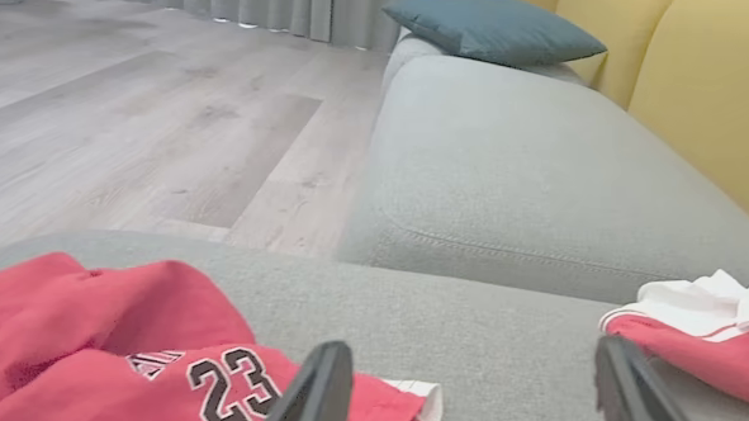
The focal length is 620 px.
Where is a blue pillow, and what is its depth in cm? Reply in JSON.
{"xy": [494, 28], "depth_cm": 160.5}
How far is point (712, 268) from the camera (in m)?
0.683
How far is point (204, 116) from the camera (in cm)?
185.7
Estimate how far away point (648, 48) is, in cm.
155.0
